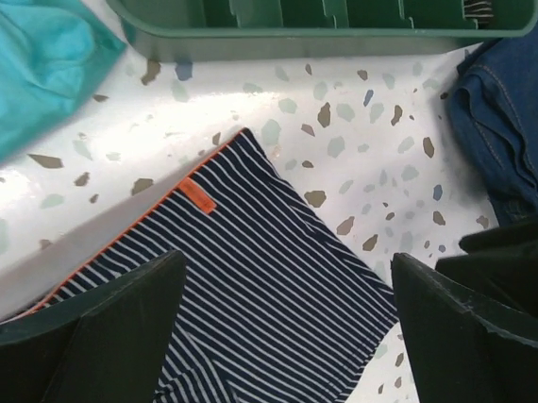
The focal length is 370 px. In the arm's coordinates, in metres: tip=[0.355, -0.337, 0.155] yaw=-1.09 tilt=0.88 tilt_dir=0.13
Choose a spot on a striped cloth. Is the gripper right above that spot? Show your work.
Striped cloth: pixel (284, 318)
Going straight down, the gripper lands at: (223, 226)
Offset right in the picture ≈ 0.050 m
Offset up in the picture ≈ -0.077 m
Picture right, in the arm's axes = (cos(yaw), sin(yaw)) = (cos(-1.09), sin(-1.09)) = (0.462, -0.887)
Picture up, in the arm's axes = (-sin(yaw), cos(yaw)) = (0.887, 0.462)
Move = offset right × picture right + offset up × picture up = 0.050 × (0.462, -0.887) + (-0.077) × (0.887, 0.462) = (-0.045, -0.080) m
Target = tip + move = (0.355, -0.337) + (-0.045, -0.080) = (0.310, -0.417) m
Length of the move = √((-0.045)² + (-0.080)²) = 0.092 m
Lined up (within 0.02 m)? 0.092 ≥ 0.02, so no
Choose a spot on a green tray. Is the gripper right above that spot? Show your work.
Green tray: pixel (181, 14)
Going straight down, the gripper lands at: (223, 226)
Offset right in the picture ≈ -0.029 m
Offset up in the picture ≈ 0.150 m
Picture right, in the arm's axes = (cos(yaw), sin(yaw)) = (cos(-1.09), sin(-1.09)) = (0.462, -0.887)
Picture up, in the arm's axes = (-sin(yaw), cos(yaw)) = (0.887, 0.462)
Move = offset right × picture right + offset up × picture up = -0.029 × (0.462, -0.887) + 0.150 × (0.887, 0.462) = (0.120, 0.095) m
Target = tip + move = (0.355, -0.337) + (0.120, 0.095) = (0.475, -0.242) m
Length of the move = √(0.120² + 0.095²) = 0.153 m
Lined up (within 0.02 m)? 0.153 ≥ 0.02, so no
